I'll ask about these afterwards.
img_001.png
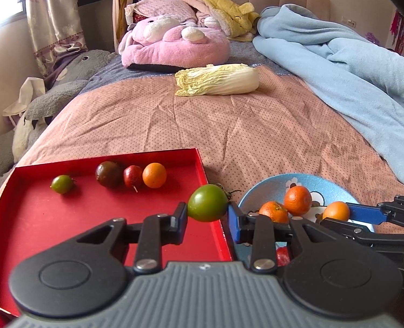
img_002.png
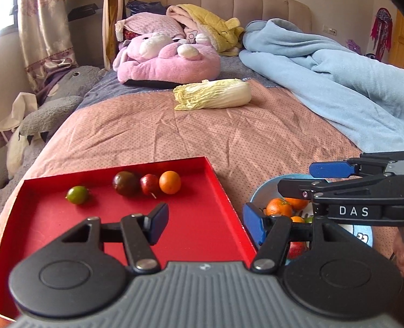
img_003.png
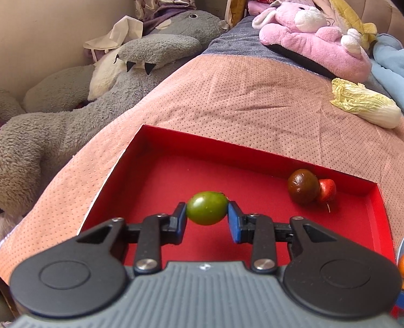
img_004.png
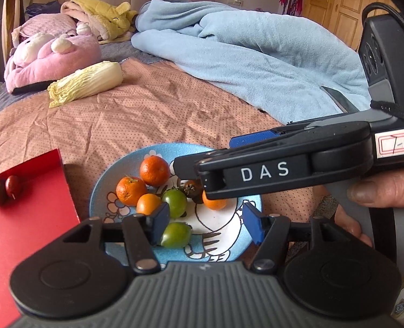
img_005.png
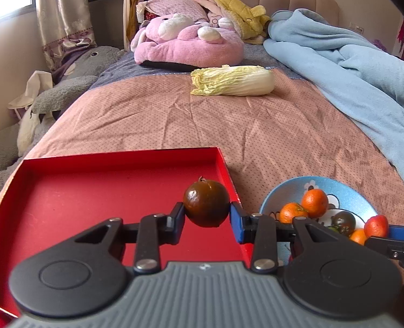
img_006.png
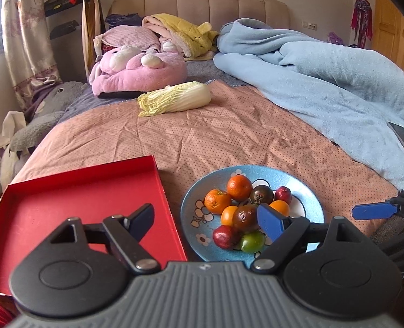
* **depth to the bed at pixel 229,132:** 0.45 m.
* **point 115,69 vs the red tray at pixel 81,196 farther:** Point 115,69.
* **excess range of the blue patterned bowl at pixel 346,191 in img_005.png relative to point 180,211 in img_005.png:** 0.12 m.
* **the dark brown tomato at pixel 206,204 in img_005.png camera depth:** 0.14 m.
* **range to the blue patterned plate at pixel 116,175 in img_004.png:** 0.25 m.
